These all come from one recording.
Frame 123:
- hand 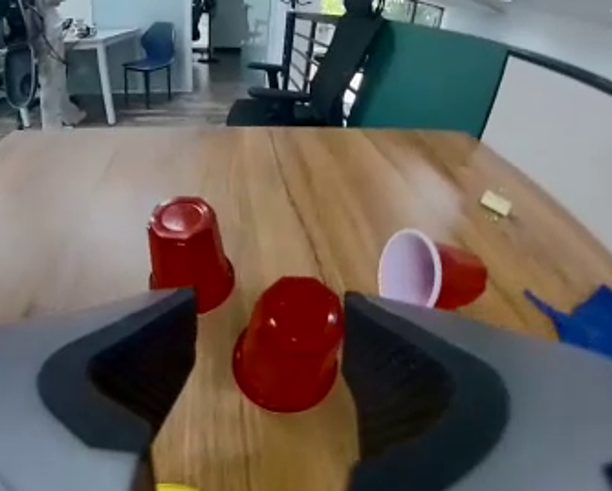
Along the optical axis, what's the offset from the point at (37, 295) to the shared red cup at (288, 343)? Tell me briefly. Just about -3.7 cm.
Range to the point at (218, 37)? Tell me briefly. Its depth is about 371.3 cm.
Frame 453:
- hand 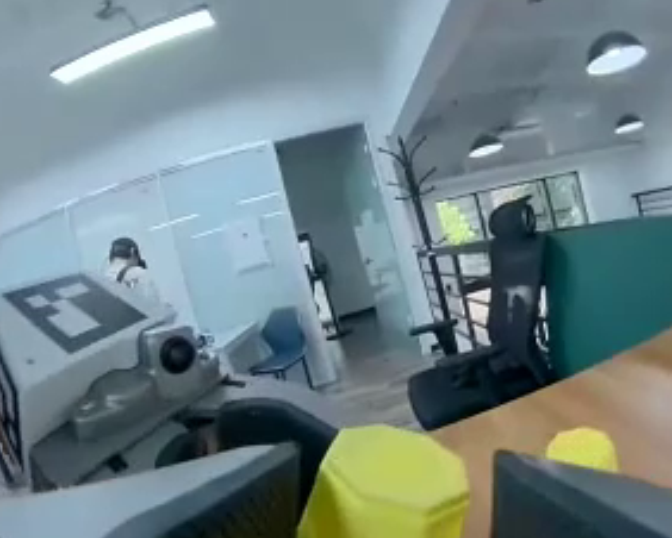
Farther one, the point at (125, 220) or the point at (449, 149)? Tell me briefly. Farther: the point at (449, 149)
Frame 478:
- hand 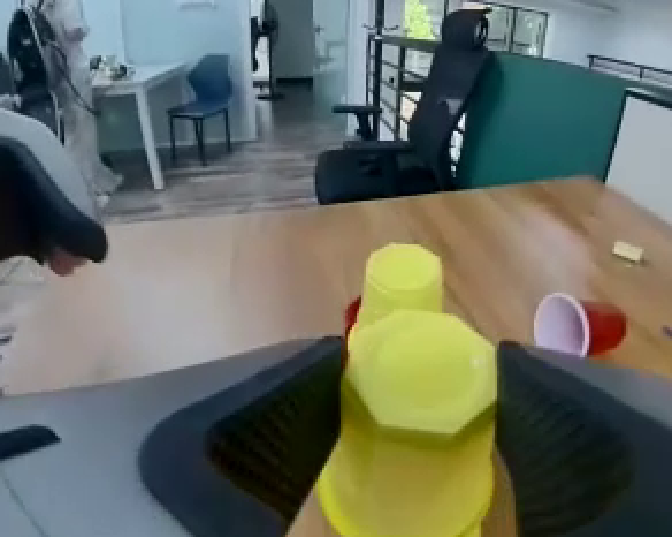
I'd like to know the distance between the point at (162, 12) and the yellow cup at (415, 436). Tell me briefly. Approximately 340.3 cm.
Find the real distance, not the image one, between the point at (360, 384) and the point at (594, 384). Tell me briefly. It comes to 6.1 cm.
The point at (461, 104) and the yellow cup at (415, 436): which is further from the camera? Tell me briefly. The point at (461, 104) is farther.
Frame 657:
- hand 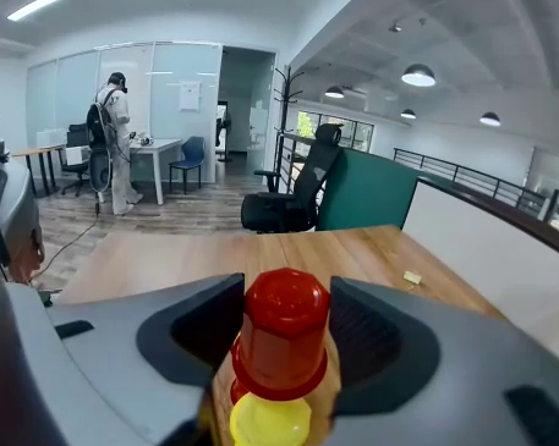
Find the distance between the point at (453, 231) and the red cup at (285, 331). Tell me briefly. Roughly 62.9 cm.
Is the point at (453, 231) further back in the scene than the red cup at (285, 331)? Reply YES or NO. YES
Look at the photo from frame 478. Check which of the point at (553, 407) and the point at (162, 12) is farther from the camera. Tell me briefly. The point at (162, 12) is further.
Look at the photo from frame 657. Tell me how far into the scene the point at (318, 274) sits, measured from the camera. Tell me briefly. About 44.2 cm.
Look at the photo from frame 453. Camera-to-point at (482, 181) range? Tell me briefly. Close to 486.8 cm.
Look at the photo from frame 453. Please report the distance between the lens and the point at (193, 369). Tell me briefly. Estimated at 16.7 cm.
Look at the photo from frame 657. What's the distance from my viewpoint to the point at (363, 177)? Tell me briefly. Estimated at 91.7 cm.
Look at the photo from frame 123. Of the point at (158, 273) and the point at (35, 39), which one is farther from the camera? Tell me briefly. The point at (35, 39) is further.
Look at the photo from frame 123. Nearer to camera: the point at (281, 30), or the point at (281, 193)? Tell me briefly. The point at (281, 193), by the look of it.
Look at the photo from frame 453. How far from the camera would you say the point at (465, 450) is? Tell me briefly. Roughly 47.9 cm from the viewpoint.
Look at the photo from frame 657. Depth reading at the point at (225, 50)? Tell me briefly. The camera is 220.1 cm from the point at (225, 50).
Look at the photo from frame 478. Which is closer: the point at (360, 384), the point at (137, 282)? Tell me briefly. The point at (360, 384) is closest.
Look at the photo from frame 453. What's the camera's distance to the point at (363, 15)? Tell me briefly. It's 285.9 cm away.
